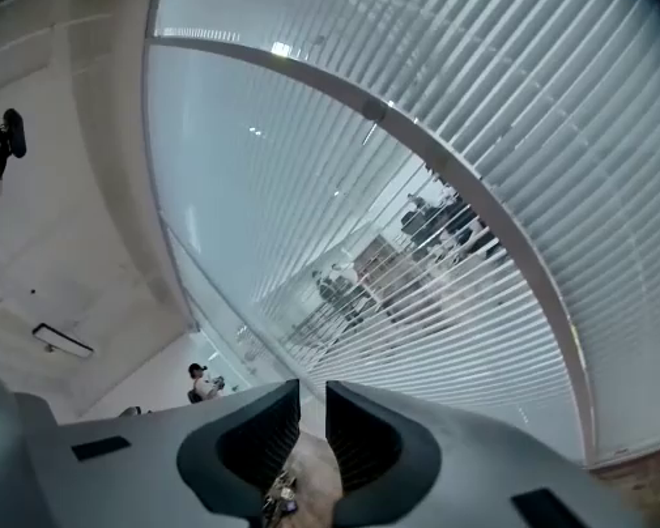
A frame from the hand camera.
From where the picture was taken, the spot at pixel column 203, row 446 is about 3.6 centimetres away.
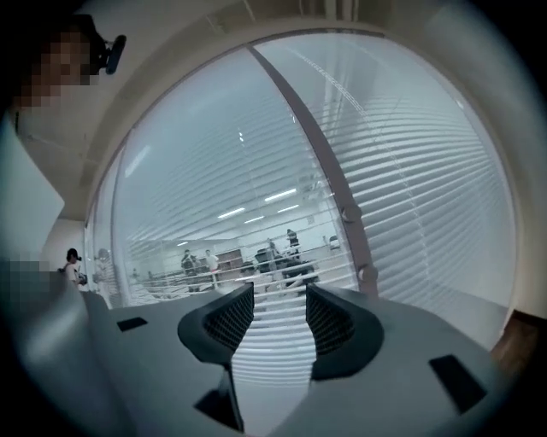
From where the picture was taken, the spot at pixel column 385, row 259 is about 21.0 centimetres away.
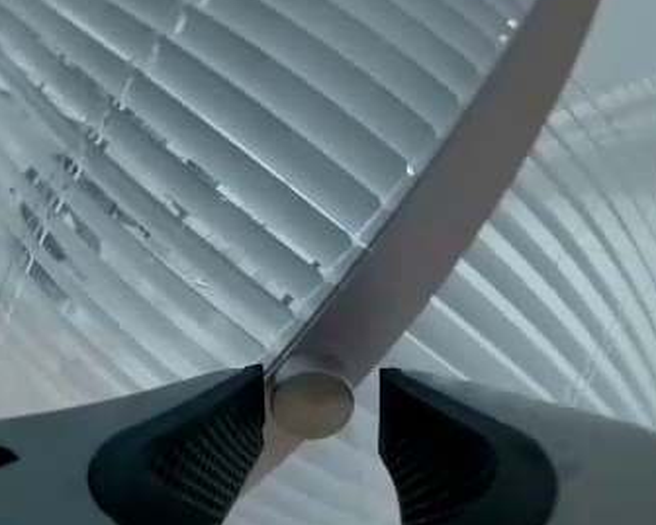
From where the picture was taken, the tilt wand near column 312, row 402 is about 10.9 centimetres away.
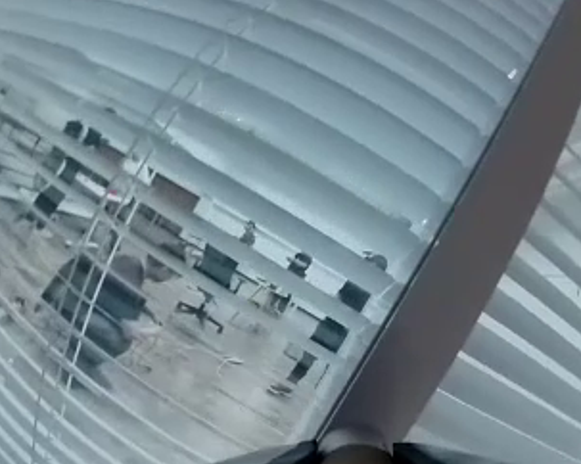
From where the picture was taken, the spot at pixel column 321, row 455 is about 8.8 centimetres away.
